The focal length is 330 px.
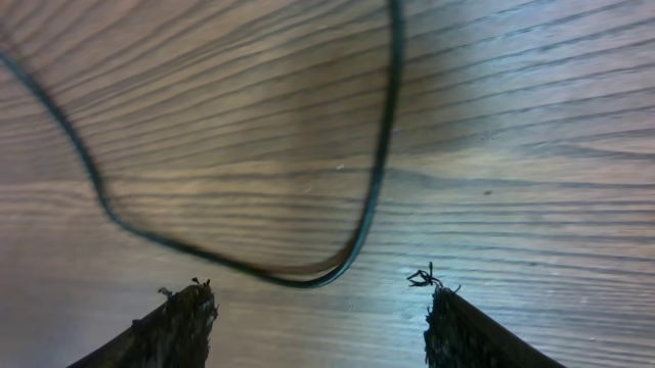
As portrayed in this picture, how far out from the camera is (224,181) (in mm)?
169

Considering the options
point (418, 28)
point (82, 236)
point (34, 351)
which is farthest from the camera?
point (34, 351)

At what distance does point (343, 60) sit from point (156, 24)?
0.300 feet

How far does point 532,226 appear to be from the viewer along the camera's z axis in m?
0.134

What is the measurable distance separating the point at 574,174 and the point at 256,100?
0.435 ft

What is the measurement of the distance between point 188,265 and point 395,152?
136 millimetres

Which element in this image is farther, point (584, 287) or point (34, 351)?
point (34, 351)

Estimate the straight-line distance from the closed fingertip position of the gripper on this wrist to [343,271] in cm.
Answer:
6.8

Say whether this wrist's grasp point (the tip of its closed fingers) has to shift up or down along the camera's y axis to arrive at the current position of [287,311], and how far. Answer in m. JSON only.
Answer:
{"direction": "down", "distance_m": 0.037}

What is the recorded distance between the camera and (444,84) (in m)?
0.127

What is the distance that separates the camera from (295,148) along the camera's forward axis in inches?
6.01

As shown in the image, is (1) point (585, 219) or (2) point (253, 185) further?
(2) point (253, 185)

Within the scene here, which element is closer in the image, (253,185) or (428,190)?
(428,190)

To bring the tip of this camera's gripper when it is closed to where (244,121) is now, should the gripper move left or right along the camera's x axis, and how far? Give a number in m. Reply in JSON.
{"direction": "left", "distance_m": 0.038}

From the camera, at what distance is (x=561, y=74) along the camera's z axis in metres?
0.116

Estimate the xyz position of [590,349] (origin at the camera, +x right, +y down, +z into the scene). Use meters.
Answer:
(0.115, 0.072, 0.143)

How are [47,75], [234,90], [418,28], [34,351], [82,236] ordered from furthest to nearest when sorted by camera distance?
1. [34,351]
2. [82,236]
3. [47,75]
4. [234,90]
5. [418,28]

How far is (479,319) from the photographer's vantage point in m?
0.072

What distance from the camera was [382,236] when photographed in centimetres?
15.4

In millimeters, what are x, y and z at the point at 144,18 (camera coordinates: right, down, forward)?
(-84, -77, 154)

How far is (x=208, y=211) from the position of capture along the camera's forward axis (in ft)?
0.584

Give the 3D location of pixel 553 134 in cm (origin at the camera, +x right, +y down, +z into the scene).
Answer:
(8.5, -1.8, 12.2)

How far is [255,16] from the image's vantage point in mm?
140

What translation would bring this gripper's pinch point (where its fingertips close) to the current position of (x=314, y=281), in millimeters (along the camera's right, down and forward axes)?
(-5, 16, 77)

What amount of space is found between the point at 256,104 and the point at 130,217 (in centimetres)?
11.0

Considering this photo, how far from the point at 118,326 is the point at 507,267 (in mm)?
249

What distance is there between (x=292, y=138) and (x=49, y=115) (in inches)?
5.86
